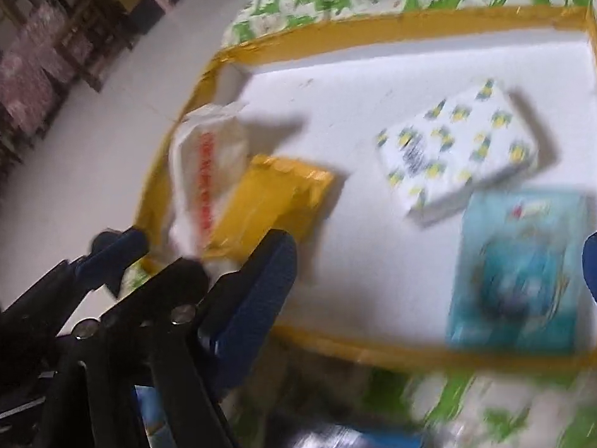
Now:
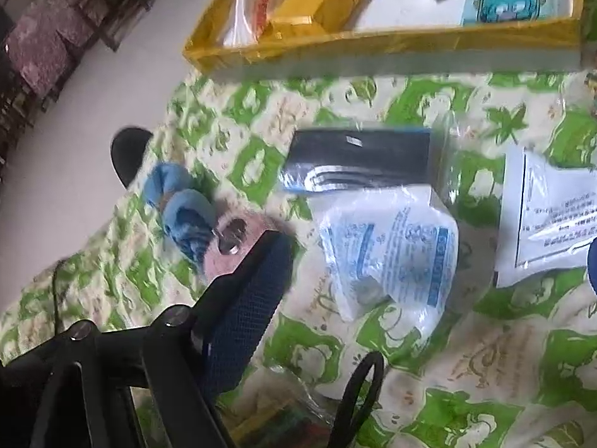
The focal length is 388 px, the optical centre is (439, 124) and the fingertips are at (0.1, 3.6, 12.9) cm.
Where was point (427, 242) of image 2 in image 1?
out of view
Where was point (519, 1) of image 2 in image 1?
[532, 277]
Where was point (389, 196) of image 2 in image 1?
out of view
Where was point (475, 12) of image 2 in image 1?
[472, 292]
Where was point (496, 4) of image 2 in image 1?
[501, 274]
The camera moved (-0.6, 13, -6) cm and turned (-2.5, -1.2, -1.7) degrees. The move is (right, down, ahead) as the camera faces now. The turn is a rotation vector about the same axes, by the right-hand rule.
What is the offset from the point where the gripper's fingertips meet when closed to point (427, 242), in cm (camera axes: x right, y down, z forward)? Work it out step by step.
Same point in image 1: out of view, so can't triangulate
Depth by eye ≈ 14.8 cm
Right of the camera ≈ -0.5 cm
Down from the camera ≈ 4.7 cm
From the fingertips = (right, down, depth) − fingertips = (-0.5, 4.7, 14.8) − (0.1, 3.6, 12.9) = (-0.6, 1.1, 1.9) cm
Is that point where the fingertips would close? no
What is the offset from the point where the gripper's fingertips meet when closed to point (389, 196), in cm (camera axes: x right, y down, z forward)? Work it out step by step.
Same point in image 1: out of view, so can't triangulate
Depth by eye ≈ 16.7 cm
Right of the camera = (x − centre x) × depth / focal length = (389 − 439) × 16.7 / 388 = -2.2 cm
Down from the camera = (y − centre y) × depth / focal length = (196 − 124) × 16.7 / 388 = 3.1 cm
From the fingertips = (right, down, depth) − fingertips = (-2.2, 3.1, 16.7) − (0.1, 3.6, 12.9) = (-2.3, -0.5, 3.8) cm
Is that point where the fingertips would close? no
